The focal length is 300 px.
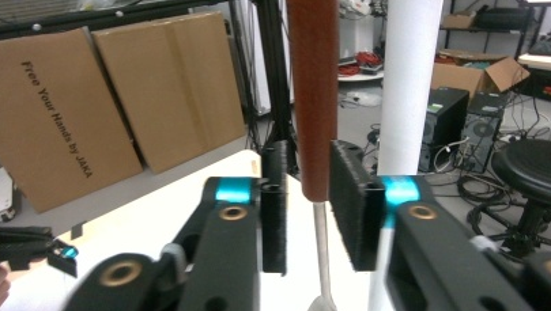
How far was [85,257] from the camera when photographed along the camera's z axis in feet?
1.808

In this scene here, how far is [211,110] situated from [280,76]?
2.439ft

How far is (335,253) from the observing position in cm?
47.8

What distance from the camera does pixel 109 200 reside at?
1.774 meters

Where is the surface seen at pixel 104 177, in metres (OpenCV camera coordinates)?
(-1.081, 0.137, 1.872)

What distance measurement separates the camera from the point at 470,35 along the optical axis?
2.660 m

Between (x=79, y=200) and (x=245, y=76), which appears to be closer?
(x=245, y=76)

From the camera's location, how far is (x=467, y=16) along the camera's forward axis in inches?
98.29

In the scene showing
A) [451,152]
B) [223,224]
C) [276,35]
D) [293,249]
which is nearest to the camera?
[223,224]

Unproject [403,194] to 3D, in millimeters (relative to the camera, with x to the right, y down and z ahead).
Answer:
(33, 10, 76)

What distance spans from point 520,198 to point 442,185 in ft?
1.052

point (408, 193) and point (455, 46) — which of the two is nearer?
point (408, 193)

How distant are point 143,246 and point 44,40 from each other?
149.1 cm

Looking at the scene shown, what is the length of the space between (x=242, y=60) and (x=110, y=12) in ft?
1.784

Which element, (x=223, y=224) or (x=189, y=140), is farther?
(x=189, y=140)

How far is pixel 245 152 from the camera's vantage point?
2.719ft

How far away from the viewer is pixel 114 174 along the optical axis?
1909 millimetres

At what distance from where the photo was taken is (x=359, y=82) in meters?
2.962

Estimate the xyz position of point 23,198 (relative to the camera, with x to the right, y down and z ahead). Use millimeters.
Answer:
(-1605, 278, 1895)

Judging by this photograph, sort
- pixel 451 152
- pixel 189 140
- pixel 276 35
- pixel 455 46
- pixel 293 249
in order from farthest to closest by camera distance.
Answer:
pixel 455 46 → pixel 189 140 → pixel 451 152 → pixel 276 35 → pixel 293 249

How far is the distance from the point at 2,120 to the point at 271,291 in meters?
1.774

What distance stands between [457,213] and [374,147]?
2.261ft

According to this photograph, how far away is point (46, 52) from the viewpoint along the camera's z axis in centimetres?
149.4
